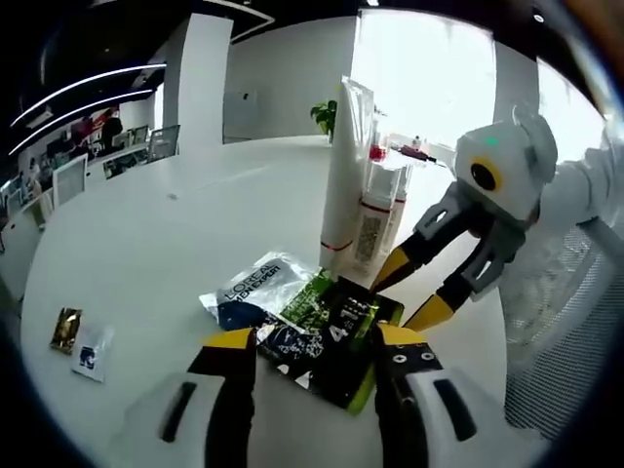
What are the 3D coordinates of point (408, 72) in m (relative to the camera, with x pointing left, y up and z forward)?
(-1.074, 1.877, 1.654)

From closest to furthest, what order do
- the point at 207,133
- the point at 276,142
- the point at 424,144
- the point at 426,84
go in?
1. the point at 276,142
2. the point at 424,144
3. the point at 426,84
4. the point at 207,133

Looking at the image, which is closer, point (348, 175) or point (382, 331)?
point (382, 331)

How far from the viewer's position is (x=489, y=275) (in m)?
0.11

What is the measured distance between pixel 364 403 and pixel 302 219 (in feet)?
0.85

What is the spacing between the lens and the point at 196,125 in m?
2.09

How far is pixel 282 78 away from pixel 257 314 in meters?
3.21

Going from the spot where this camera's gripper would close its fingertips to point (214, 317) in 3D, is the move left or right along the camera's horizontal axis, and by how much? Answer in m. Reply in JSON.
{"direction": "left", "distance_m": 0.085}

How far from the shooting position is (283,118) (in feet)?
8.60

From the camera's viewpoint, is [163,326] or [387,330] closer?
[387,330]

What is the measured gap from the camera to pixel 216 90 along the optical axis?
205.3 centimetres

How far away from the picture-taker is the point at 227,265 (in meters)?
0.21

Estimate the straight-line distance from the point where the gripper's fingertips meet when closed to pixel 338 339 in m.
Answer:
0.05

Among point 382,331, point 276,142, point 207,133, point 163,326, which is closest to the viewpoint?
point 382,331

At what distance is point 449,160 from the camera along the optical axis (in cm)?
181.8

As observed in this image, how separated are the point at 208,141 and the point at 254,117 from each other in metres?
0.88

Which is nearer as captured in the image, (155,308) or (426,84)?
(155,308)

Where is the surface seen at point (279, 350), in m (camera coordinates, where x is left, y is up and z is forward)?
(0.027, -0.088, 0.136)

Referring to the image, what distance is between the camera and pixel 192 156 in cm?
71.3

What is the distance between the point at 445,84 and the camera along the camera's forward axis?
4.917 feet

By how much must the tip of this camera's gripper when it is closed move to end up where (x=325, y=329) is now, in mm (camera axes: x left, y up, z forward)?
(-10, -27, 31)

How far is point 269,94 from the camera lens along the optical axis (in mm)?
2523

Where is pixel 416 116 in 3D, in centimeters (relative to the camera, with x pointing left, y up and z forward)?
(-116.2, 135.1, 187.3)

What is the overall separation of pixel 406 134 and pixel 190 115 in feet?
8.79

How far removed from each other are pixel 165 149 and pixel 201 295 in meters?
2.10

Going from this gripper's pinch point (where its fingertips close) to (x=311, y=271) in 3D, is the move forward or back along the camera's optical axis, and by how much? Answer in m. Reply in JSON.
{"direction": "forward", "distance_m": 0.092}

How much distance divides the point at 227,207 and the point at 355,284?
25.2 cm
